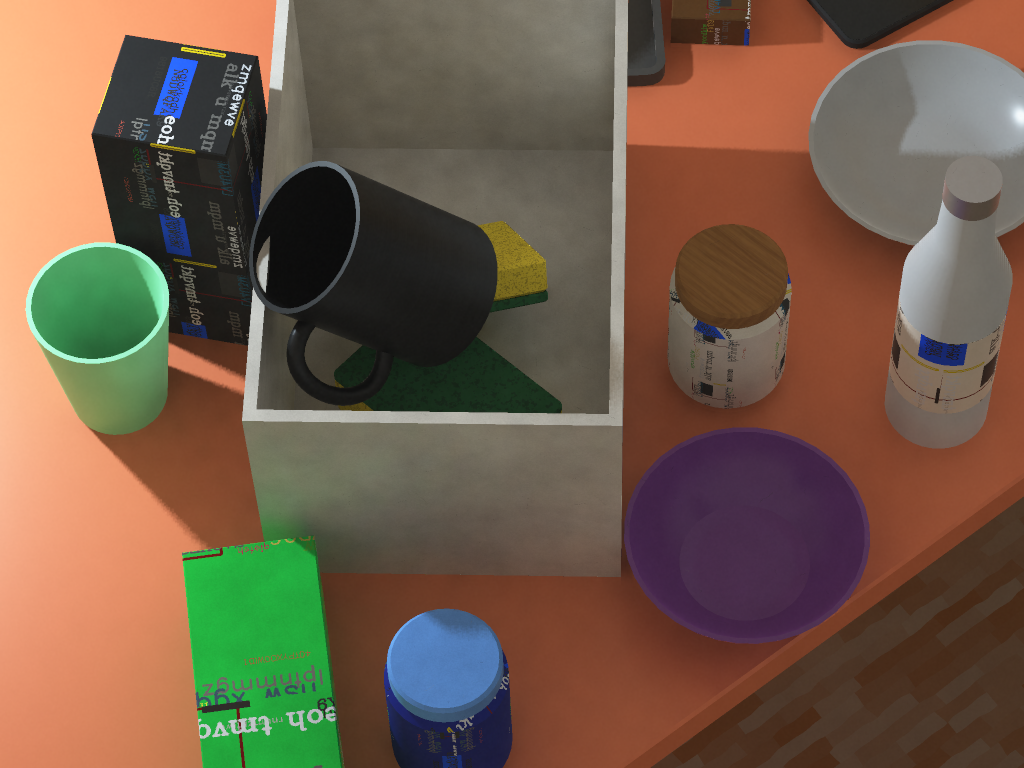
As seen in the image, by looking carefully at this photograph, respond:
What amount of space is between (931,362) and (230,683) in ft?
1.40

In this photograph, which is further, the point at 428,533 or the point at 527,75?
the point at 527,75

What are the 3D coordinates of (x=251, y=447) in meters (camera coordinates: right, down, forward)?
(-0.139, 0.034, 1.762)

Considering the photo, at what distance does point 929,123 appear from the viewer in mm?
2029

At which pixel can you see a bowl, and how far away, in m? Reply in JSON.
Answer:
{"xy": [747, 535], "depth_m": 1.884}

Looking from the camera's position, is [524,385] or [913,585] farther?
[913,585]

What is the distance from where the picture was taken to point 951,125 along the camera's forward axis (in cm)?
202.8

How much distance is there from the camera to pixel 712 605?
186.2 centimetres

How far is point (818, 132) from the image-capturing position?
78.71 inches

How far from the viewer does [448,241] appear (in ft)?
5.86

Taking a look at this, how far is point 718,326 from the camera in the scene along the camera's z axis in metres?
1.86

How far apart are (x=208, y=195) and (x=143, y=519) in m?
0.20

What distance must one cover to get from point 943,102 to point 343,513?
482 mm

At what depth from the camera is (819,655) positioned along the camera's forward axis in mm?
2655

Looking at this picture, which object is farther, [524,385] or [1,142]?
[1,142]

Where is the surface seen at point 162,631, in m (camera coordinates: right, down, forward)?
(-0.197, 0.140, 1.866)

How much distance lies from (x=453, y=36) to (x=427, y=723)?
428mm

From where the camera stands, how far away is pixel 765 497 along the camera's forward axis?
6.208 ft
